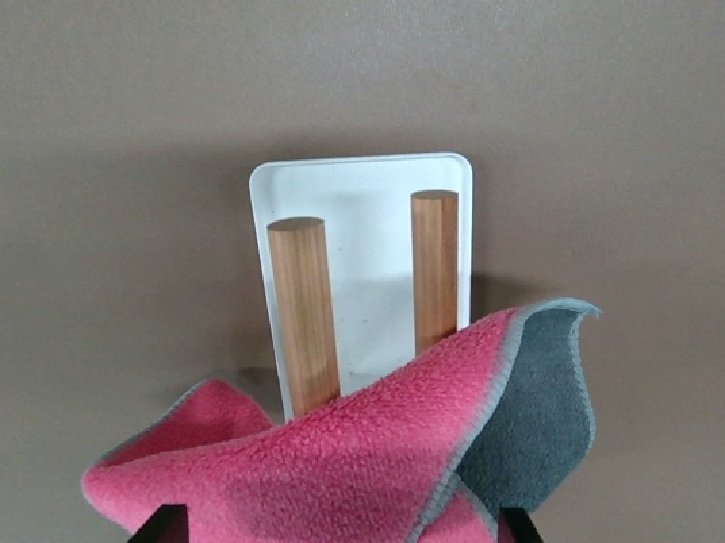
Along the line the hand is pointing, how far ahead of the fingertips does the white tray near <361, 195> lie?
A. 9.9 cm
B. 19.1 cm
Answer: A.
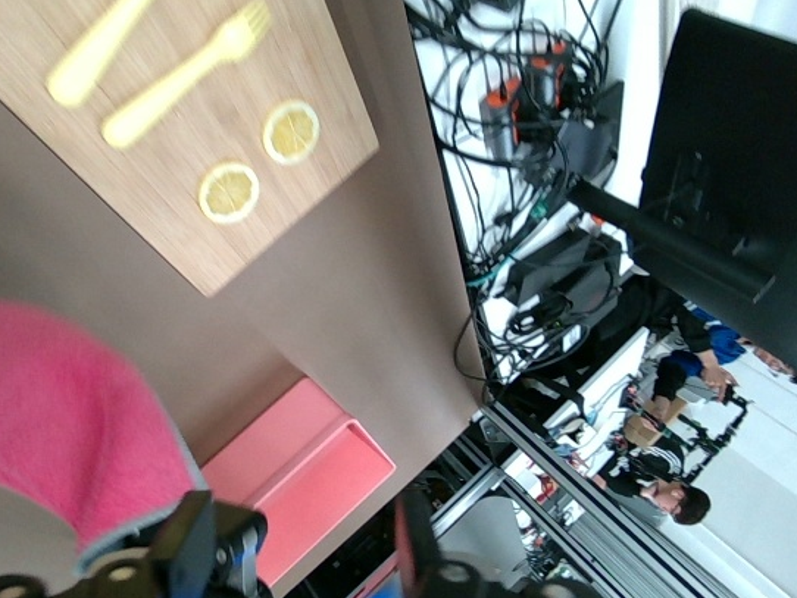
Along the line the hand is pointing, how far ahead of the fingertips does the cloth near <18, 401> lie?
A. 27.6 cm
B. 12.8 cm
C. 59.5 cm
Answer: B.
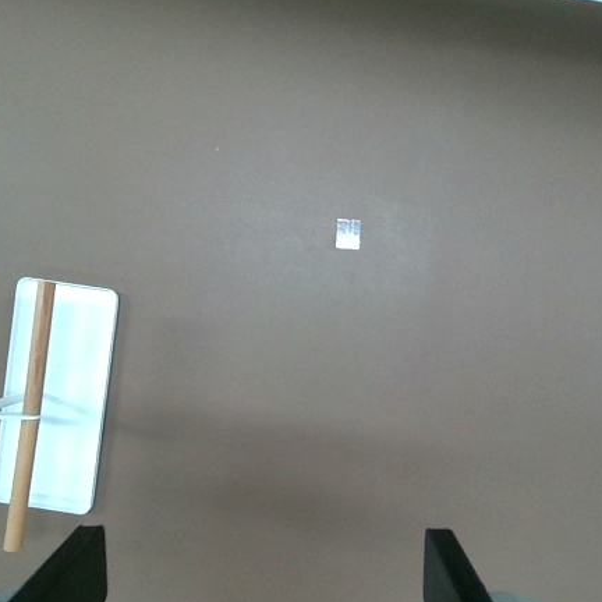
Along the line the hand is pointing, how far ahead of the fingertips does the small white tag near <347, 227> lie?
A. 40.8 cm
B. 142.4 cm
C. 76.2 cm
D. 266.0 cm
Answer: A.
